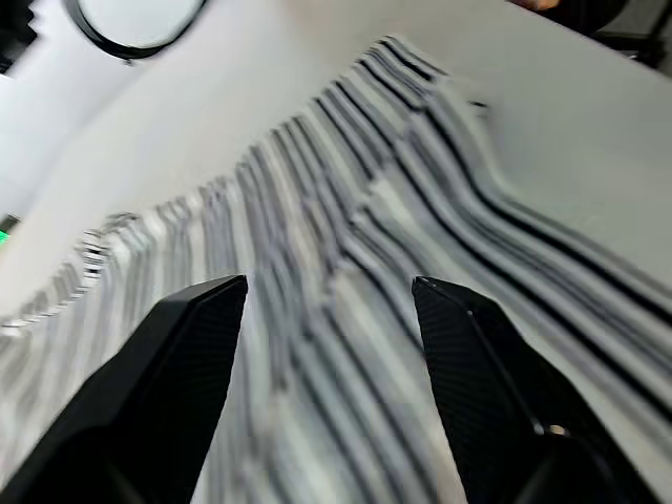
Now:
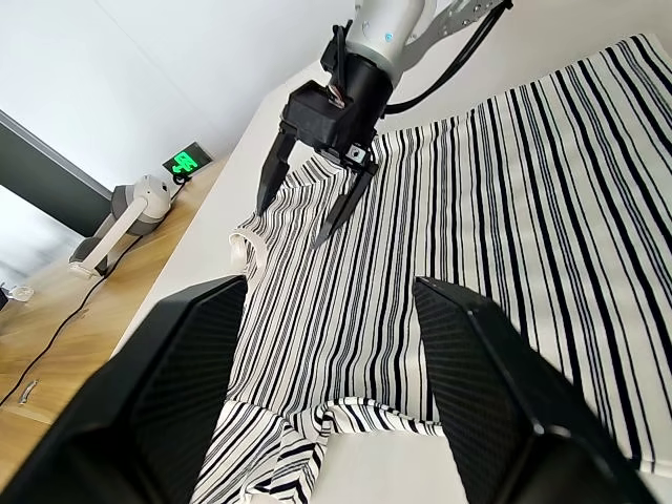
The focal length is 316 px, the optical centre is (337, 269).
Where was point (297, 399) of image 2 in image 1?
out of view
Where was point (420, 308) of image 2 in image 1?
on the gripper
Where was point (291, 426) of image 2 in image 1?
out of view
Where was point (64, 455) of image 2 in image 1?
on the gripper
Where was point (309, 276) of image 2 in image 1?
hidden
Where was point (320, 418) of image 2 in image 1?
out of view
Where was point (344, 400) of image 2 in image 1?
out of view
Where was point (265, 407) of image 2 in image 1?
out of view
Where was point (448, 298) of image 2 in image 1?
on the gripper
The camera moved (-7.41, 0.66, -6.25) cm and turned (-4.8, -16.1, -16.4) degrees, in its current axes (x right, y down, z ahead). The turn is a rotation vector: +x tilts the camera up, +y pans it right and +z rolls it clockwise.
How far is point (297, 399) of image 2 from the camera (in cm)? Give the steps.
Match in image 1: out of view, so can't triangulate
Estimated depth ≈ 23.5 cm
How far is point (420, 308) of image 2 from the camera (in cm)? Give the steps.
Match in image 1: it moves with the camera, so can't triangulate
Estimated depth ≈ 9.8 cm
